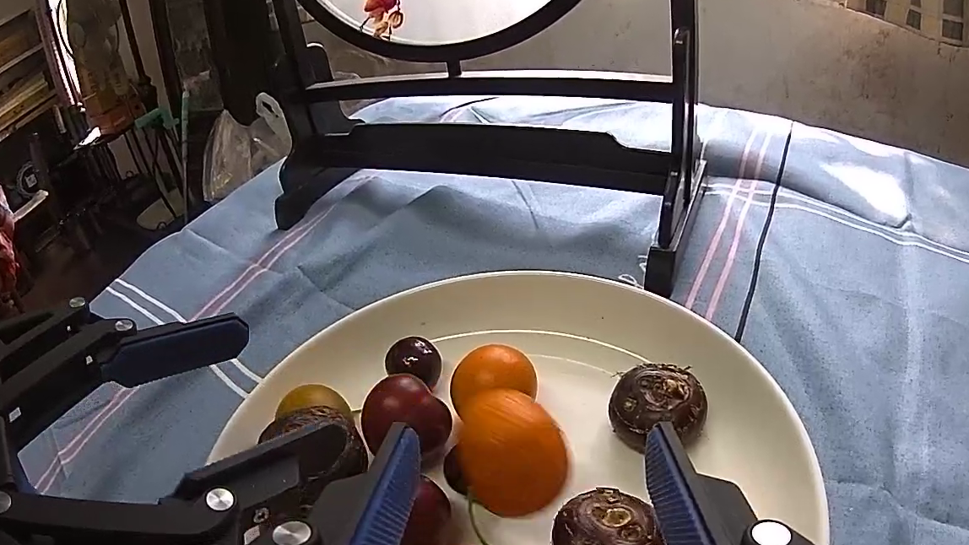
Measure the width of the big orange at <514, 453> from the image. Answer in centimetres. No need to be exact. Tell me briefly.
Somewhere near 4 cm.
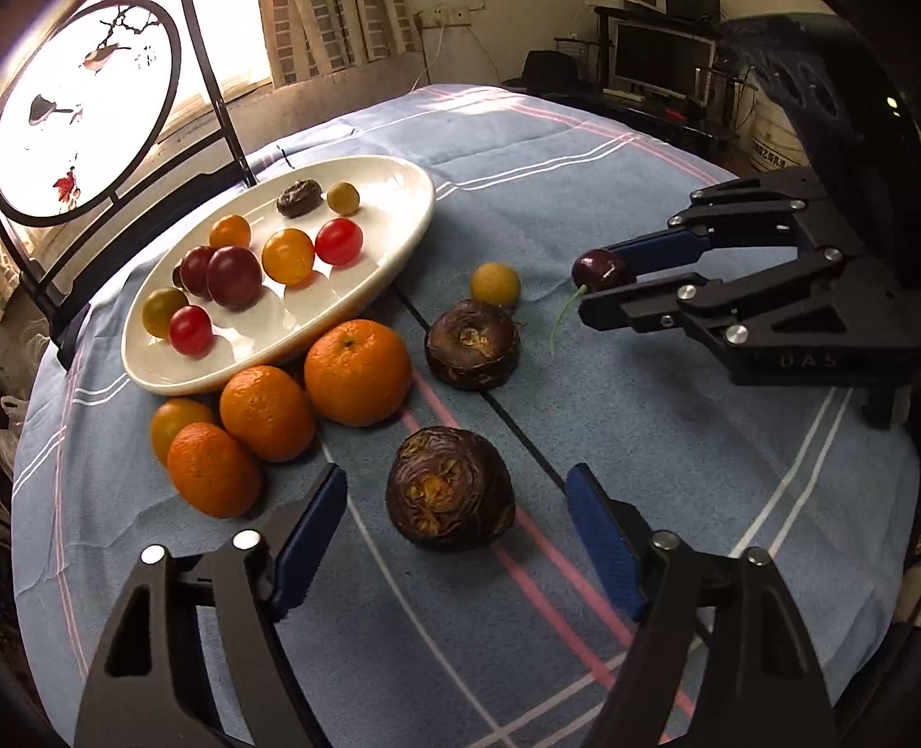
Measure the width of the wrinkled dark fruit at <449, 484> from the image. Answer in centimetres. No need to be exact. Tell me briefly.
Somewhere near 4 cm.
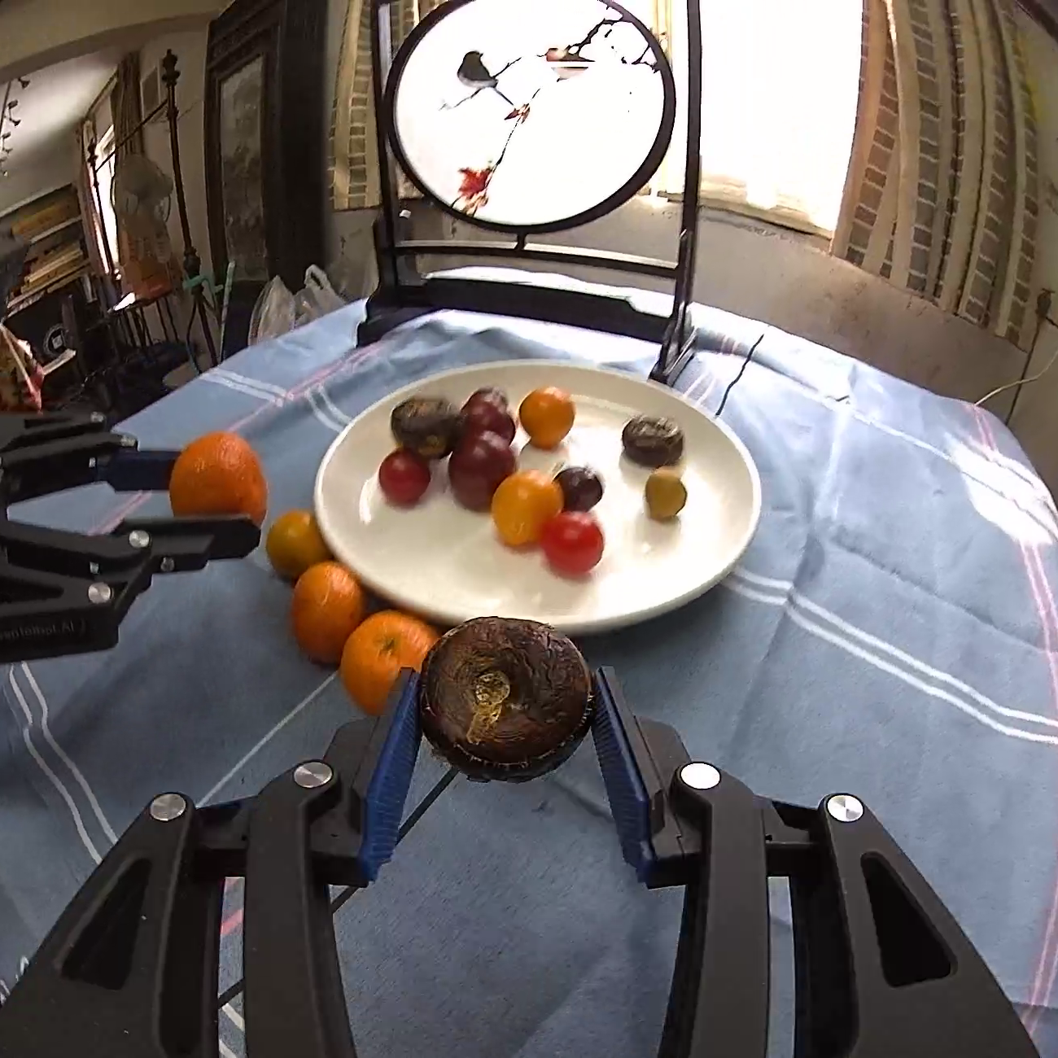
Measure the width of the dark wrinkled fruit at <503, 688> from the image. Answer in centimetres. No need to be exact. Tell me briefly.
Somewhere near 4 cm.
